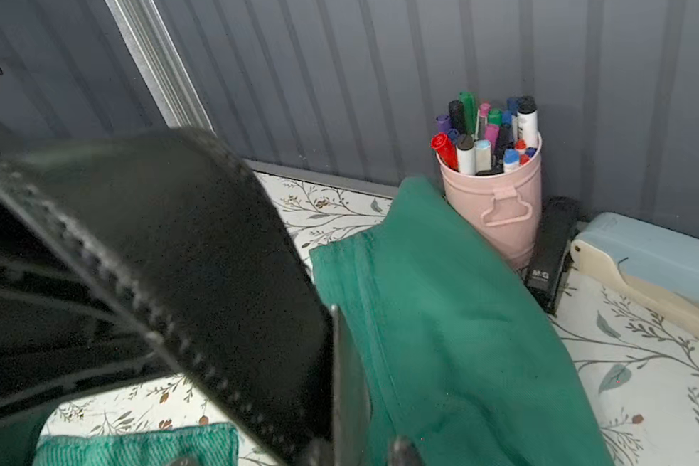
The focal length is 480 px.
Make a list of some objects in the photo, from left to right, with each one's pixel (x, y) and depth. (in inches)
marker pen: [465, 145], 15.8 in
pink pen holder: [505, 208], 16.7 in
marker pen: [526, 117], 16.3 in

